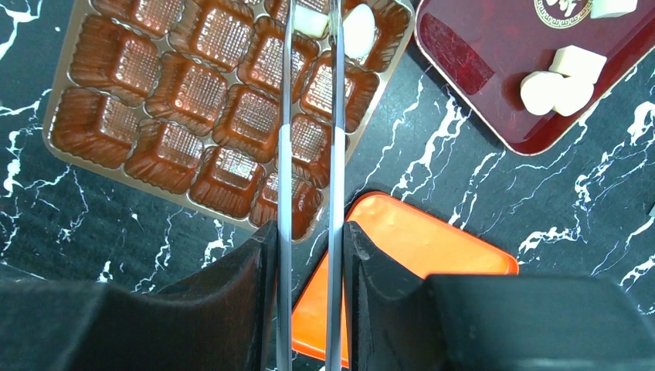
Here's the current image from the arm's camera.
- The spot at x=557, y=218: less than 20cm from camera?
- no
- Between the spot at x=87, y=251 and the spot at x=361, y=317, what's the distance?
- approximately 30.6cm
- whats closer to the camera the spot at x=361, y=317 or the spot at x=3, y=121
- the spot at x=361, y=317
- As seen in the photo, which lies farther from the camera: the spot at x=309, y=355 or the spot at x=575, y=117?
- the spot at x=309, y=355
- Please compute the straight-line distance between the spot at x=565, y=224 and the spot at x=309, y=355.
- approximately 29.4cm
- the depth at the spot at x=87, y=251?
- approximately 29.7cm
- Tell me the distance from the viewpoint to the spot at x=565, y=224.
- approximately 33.7cm
